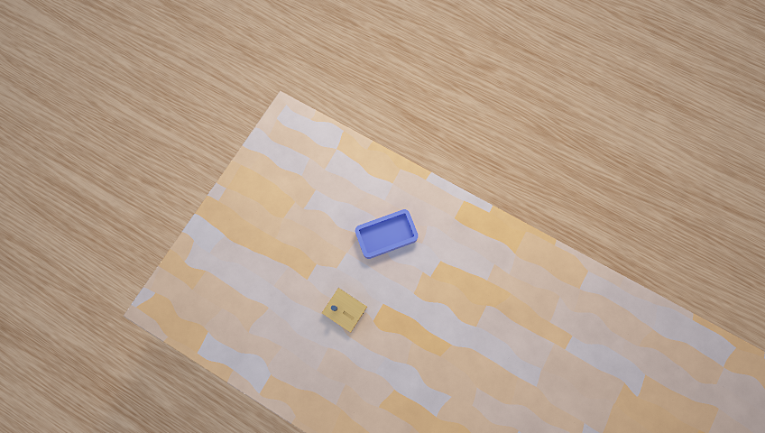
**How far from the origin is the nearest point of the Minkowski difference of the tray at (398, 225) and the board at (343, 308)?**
3.0 inches.

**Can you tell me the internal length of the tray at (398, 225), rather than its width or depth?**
3.8 inches.

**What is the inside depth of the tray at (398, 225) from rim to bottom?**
0.5 inches.

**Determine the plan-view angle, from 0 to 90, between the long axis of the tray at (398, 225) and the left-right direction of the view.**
20 deg.

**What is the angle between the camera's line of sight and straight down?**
14 deg.

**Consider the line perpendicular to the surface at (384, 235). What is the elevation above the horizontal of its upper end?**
90 deg.

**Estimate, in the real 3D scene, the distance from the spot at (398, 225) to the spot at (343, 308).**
7.5 inches.

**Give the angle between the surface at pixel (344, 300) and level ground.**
0 deg.

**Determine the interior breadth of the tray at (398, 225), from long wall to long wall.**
2.0 inches.

